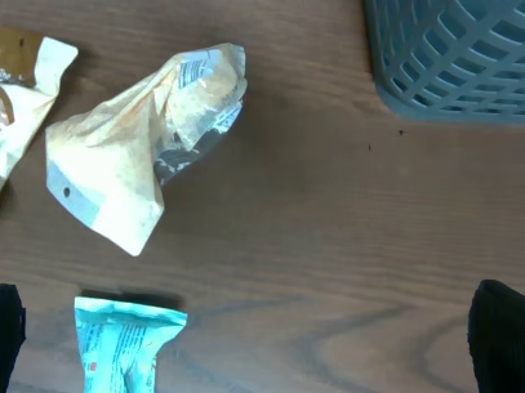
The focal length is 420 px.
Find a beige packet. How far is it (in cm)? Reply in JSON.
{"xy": [121, 146], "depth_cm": 31.6}
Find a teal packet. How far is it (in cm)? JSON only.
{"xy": [124, 329], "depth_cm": 29.3}
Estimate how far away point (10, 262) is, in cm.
33.9
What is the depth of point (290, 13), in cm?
44.2
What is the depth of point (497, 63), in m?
0.283
